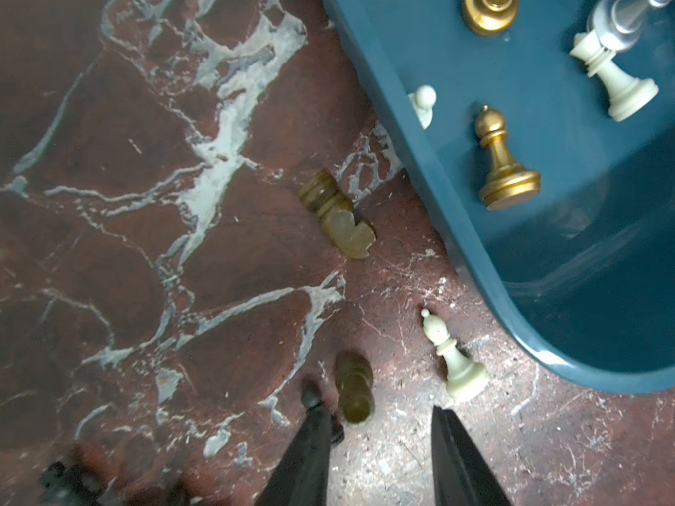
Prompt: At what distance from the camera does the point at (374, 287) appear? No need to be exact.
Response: About 15 centimetres from the camera.

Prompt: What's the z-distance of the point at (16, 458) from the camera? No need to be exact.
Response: Roughly 16 centimetres.

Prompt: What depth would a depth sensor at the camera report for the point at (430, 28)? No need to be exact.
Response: Its depth is about 14 centimetres.

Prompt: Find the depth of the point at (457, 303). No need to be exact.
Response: It's roughly 15 centimetres from the lens.

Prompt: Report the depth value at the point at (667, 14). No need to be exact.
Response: Estimated at 13 centimetres.

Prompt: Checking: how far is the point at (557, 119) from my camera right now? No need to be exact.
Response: 14 centimetres.

